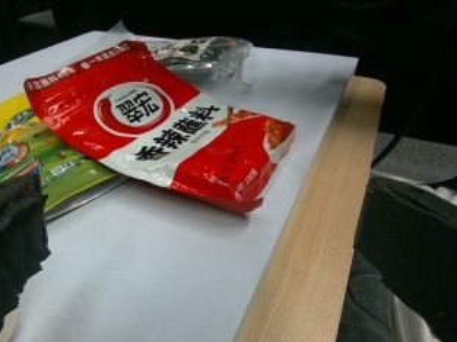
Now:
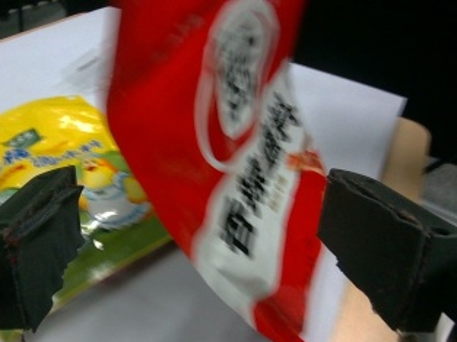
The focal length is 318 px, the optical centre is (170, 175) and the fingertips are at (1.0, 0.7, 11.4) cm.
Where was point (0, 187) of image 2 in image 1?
[2, 144]
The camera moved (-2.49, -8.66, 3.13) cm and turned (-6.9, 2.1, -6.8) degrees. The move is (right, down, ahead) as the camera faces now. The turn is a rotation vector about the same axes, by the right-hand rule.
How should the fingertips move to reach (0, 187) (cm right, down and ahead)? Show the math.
In image 1: (2, 144)
Lens distortion: small
With the camera's turn undone = (2, 144) rotated by (6.9, -2.1, 6.8) degrees = (-10, 82)
Disparity in y = 82 − 187 = -105 px
Pixels from centre = 82 − 175 = -93 px
Depth = (focal length × move down − pixels from centre × move ahead) ÷ disparity = (318 × (-8.66) − (-93) × 3.13) ÷ (-105) = (-2753.88 − (-291.09)) ÷ (-105) = -2462.79 ÷ (-105) = 23.5 cm
Right of the camera = (x − centre x) × depth ÷ focal length = (0 − 170) × 23.5 ÷ 318 = -12.6 cm
Down from the camera = (y − centre y) × depth ÷ focal length = (187 − 175) × 23.5 ÷ 318 = 0.9 cm
From the fingertips = (right, down, depth) − fingertips = (-12.6, 0.9, 23.5) − (1.0, 0.7, 11.4) = (-13.6, 0.2, 12.1) cm
Between the fingers? no
